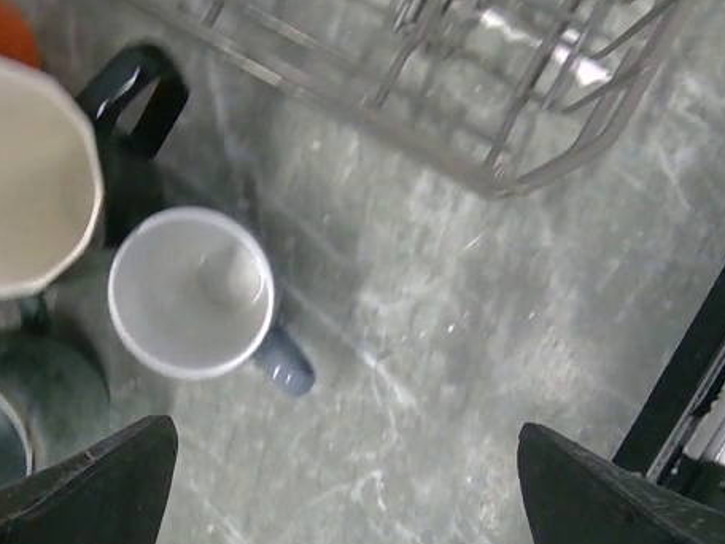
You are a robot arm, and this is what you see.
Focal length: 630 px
### The light grey mug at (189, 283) lands on which side, left or right, if the image is flipped side-to-side?
Right.

### If the light grey mug slid straight away from the gripper, which way would it move across this image, left or right?
Left.

